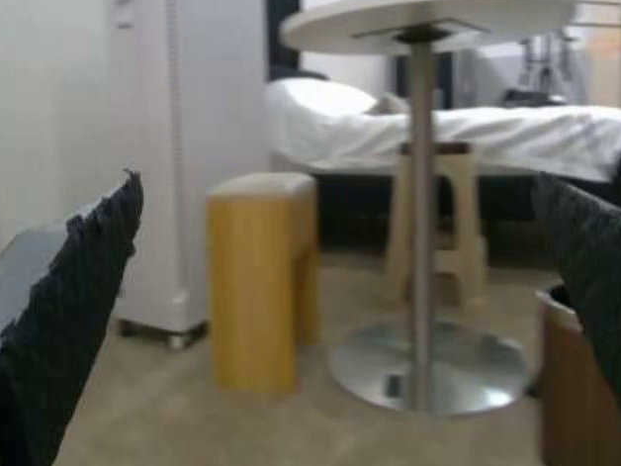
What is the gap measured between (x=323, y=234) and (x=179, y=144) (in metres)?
1.40

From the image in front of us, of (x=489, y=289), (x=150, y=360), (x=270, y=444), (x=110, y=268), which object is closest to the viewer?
(x=110, y=268)

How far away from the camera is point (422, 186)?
1.31 m

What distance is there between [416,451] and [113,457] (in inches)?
26.03

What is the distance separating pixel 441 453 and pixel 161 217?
96.4 cm

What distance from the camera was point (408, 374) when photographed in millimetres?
1340

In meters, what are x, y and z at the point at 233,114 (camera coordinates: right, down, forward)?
(-0.277, -0.321, 1.715)

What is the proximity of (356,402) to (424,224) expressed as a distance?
397mm

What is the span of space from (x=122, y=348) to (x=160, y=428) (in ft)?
1.61

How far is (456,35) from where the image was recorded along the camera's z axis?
4.206 ft

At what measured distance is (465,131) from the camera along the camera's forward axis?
7.680 ft

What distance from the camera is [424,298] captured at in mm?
1362

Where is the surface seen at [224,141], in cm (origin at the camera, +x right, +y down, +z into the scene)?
(-30.2, -24.1, 167.9)

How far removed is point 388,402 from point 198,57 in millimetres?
982

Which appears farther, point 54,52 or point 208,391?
point 54,52

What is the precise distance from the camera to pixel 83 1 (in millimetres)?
1857

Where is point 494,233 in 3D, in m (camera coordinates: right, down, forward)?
(0.981, -0.003, 2.595)

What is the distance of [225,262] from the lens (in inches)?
50.57

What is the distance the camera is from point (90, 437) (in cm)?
114.0

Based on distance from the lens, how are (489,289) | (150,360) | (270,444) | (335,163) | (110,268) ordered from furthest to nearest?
(335,163), (489,289), (150,360), (270,444), (110,268)

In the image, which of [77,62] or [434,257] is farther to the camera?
[77,62]

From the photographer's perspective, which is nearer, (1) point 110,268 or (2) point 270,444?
(1) point 110,268

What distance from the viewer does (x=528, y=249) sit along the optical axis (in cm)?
252.4
